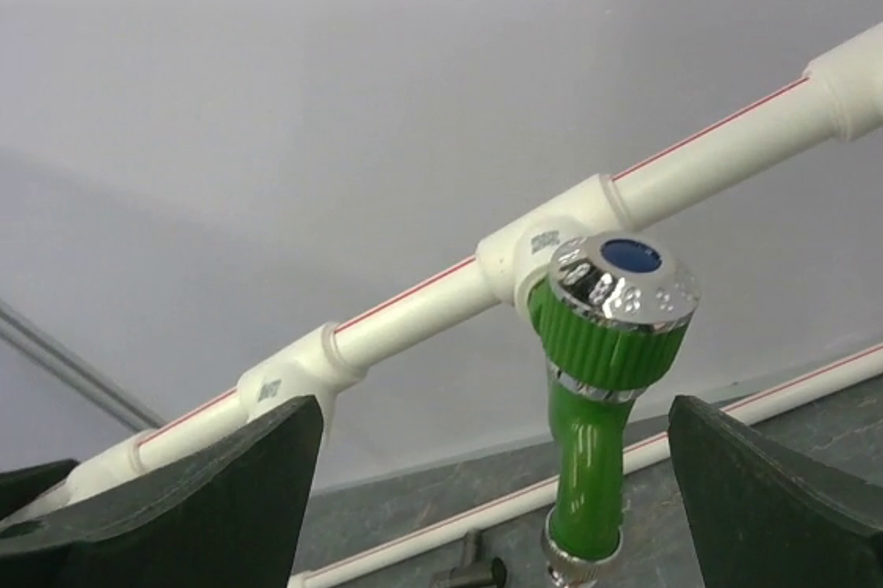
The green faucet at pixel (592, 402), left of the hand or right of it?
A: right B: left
A
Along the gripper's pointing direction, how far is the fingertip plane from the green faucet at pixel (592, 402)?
0.8 cm
